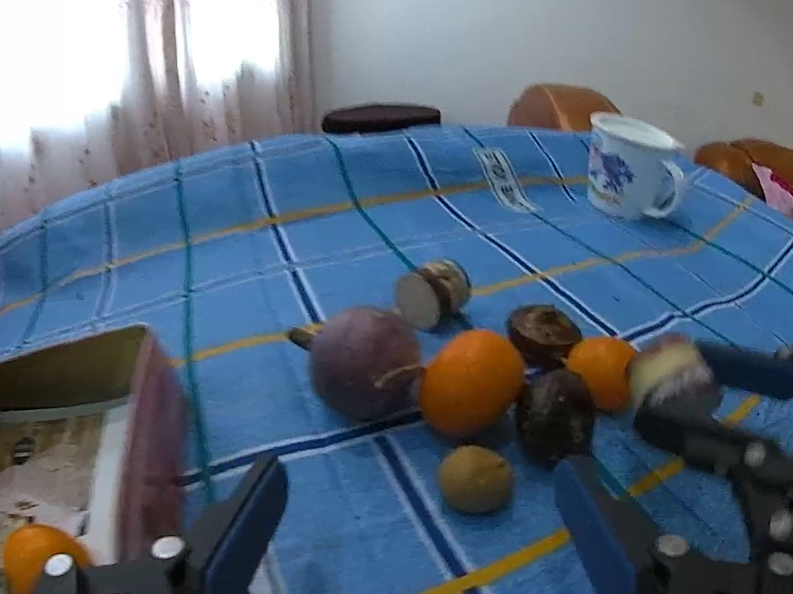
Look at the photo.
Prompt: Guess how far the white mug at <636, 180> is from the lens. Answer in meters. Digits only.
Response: 0.360

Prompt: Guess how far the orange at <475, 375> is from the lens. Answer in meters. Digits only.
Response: 0.160

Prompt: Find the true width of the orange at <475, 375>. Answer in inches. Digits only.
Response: 1.8

